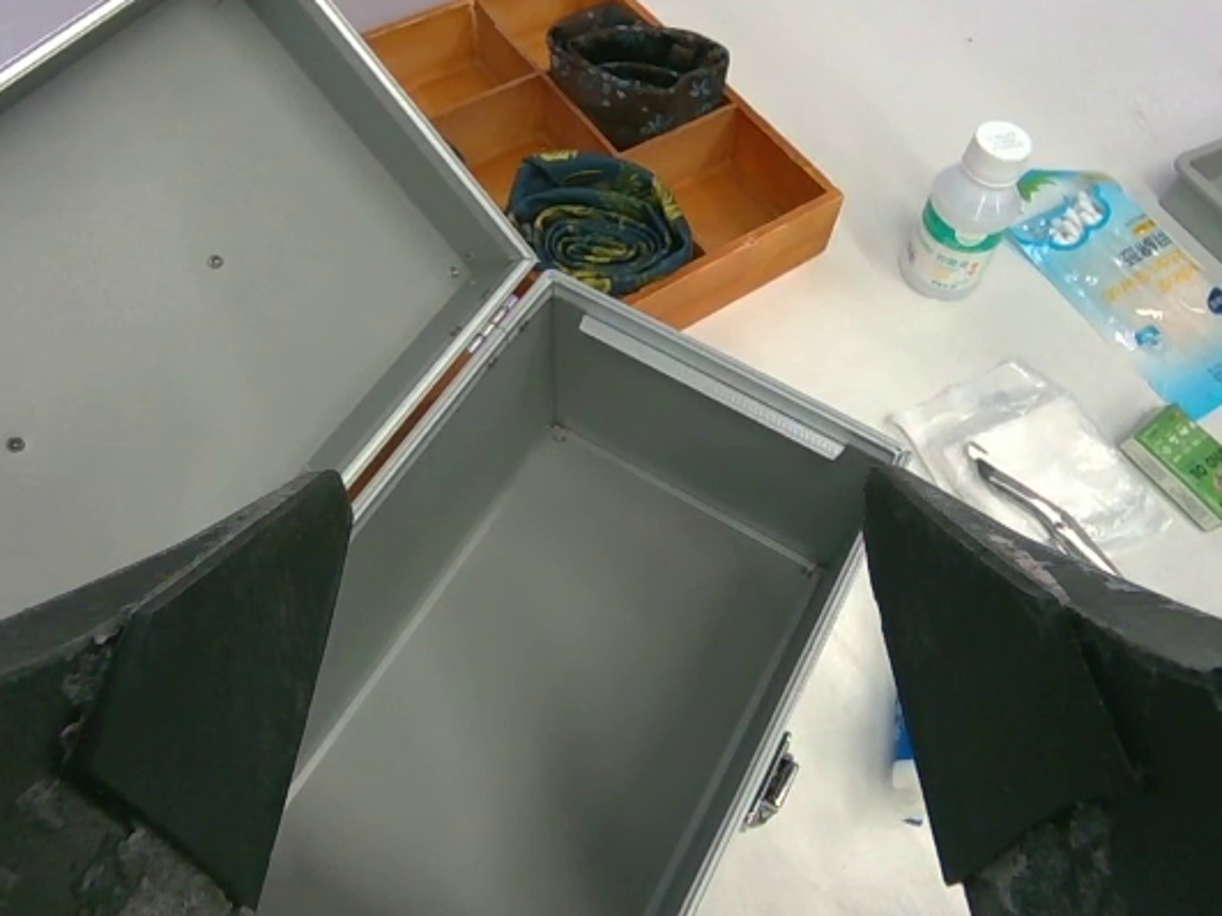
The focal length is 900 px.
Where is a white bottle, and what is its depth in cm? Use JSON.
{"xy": [972, 205], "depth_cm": 45.6}
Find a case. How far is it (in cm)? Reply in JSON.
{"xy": [182, 263], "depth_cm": 30.4}
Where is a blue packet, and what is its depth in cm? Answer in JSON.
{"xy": [1202, 348], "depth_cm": 49.1}
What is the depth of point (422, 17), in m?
0.560
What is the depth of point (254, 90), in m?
0.324
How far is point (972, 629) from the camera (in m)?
0.104
